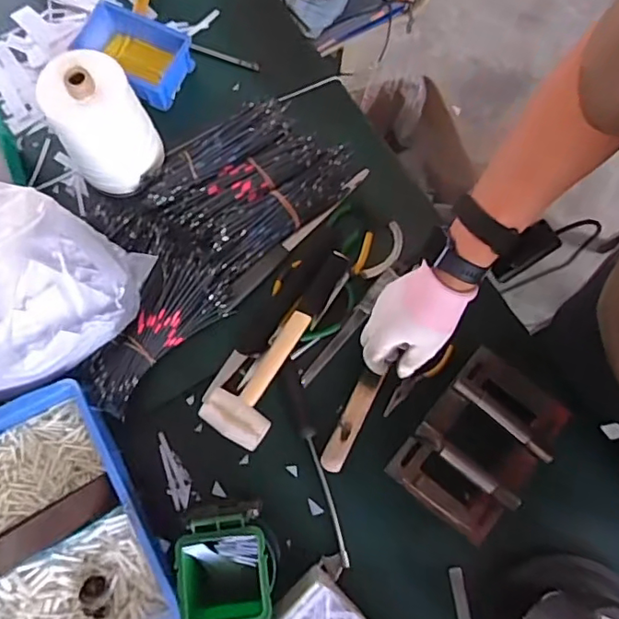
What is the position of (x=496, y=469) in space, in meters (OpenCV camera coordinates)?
(0.239, 0.204, 0.711)

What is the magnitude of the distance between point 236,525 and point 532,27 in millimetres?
1815

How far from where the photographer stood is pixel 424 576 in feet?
2.23

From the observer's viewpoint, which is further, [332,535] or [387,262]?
[387,262]

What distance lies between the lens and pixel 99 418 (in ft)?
2.11

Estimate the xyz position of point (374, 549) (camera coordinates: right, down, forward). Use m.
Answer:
(0.078, 0.289, 0.670)

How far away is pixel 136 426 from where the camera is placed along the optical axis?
2.234 ft

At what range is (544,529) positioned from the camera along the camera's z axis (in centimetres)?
67.8

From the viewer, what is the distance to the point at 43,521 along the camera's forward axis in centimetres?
56.6

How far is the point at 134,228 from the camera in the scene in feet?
2.35

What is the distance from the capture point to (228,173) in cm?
73.3

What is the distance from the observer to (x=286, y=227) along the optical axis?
0.73 m

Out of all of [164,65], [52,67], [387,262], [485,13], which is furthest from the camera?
[485,13]

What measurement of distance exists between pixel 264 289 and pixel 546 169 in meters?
0.36

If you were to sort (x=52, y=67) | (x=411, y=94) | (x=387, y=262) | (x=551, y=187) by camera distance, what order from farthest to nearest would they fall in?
(x=411, y=94)
(x=387, y=262)
(x=52, y=67)
(x=551, y=187)

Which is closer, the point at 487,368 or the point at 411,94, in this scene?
the point at 487,368

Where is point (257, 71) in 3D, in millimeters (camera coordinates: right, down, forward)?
(-76, -347, 809)

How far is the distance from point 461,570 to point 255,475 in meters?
0.27

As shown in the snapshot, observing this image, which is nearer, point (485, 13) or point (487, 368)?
point (487, 368)

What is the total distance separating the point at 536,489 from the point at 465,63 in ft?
4.65

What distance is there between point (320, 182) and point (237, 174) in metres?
0.11

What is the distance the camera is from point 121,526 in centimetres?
60.1

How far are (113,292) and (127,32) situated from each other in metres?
0.43
